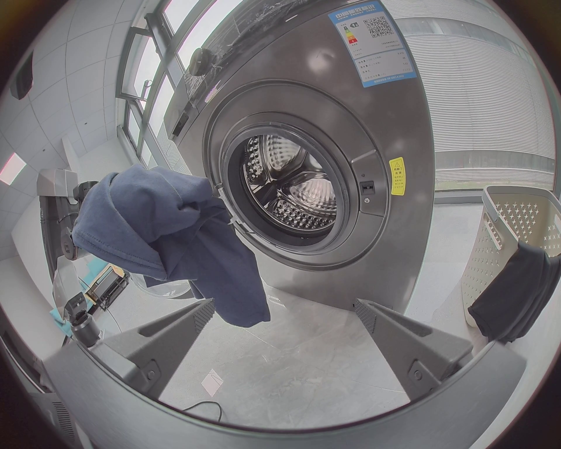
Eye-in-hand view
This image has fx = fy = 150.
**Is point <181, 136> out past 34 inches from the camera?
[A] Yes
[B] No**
B

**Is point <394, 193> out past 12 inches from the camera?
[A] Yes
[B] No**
B

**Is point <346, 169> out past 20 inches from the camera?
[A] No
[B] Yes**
A

